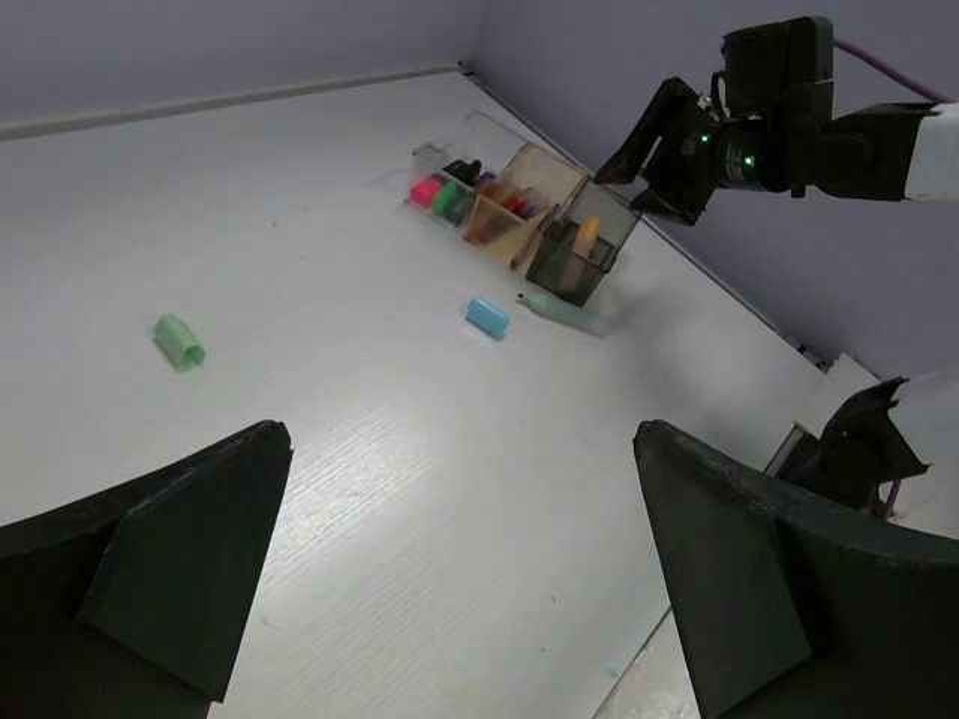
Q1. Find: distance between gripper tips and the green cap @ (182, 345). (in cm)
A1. The green cap @ (182, 345) is 36.8 centimetres away.

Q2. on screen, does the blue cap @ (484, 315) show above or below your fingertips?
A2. The blue cap @ (484, 315) appears above the fingertips in the photo.

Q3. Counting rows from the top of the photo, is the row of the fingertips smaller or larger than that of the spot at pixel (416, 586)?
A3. The row number is smaller for the fingertips.

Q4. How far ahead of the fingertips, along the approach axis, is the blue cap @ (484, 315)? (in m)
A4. 0.321 metres forward.

